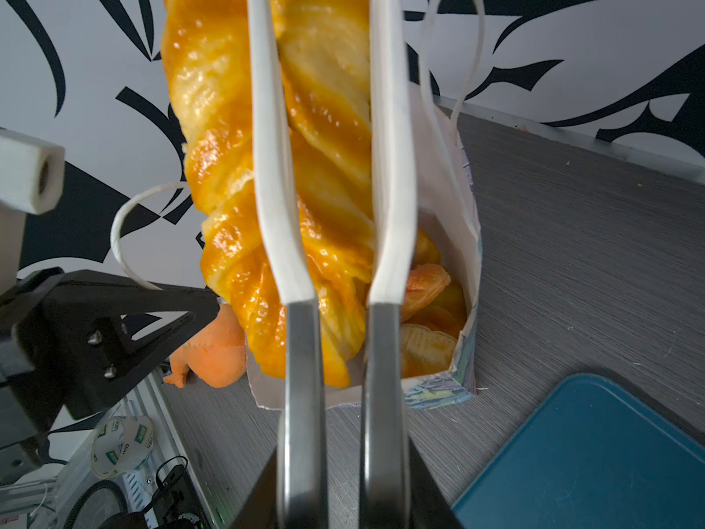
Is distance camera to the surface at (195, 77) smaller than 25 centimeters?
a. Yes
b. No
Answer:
a. Yes
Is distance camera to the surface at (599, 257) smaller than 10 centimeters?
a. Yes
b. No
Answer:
b. No
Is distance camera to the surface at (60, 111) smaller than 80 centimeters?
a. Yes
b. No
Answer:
a. Yes
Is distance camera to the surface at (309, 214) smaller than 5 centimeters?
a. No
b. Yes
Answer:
a. No
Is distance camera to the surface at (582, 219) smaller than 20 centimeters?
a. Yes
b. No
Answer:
b. No
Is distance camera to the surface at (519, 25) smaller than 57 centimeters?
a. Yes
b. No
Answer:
a. Yes
